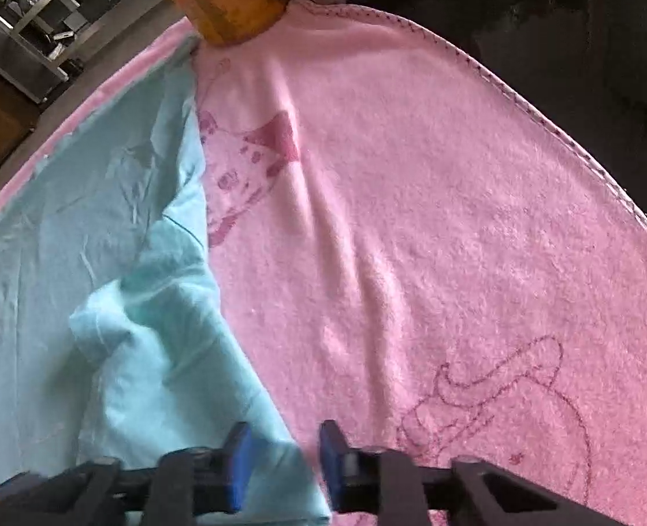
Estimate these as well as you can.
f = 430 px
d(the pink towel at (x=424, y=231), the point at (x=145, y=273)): 14.9 centimeters.
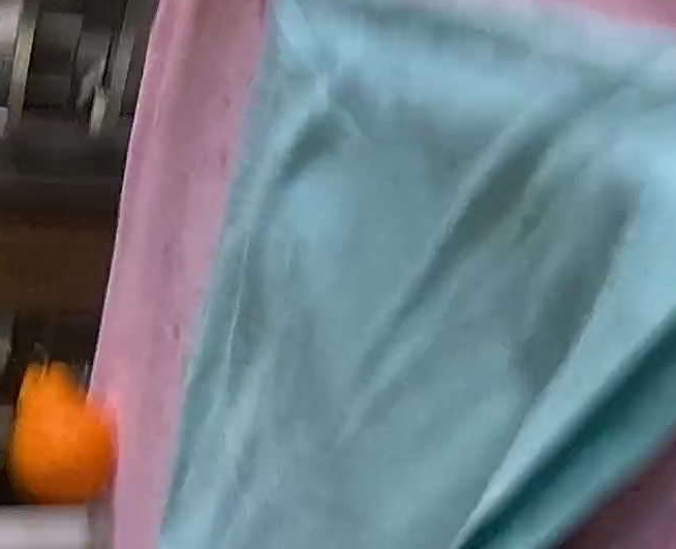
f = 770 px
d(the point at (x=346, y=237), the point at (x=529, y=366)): 8.7 centimeters.
